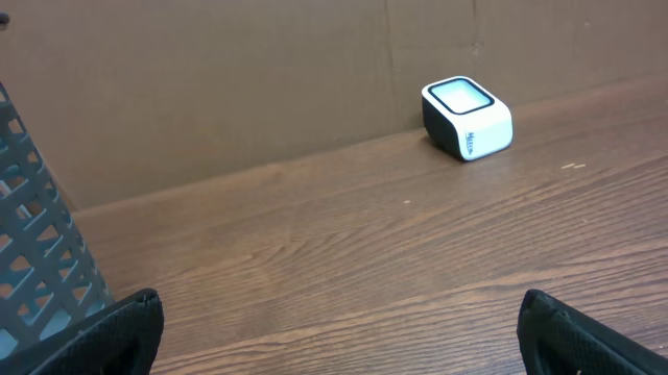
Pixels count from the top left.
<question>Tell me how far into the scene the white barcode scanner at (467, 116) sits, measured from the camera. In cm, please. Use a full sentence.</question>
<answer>The distance from the camera to the white barcode scanner at (467, 116) is 47.0 cm.</answer>
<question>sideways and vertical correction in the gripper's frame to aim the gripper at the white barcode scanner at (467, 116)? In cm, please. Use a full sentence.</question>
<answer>Move the gripper 18.2 cm to the right and 4.4 cm down.</answer>
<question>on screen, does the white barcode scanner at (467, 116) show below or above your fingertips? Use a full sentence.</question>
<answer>The white barcode scanner at (467, 116) appears above the fingertips in the picture.</answer>
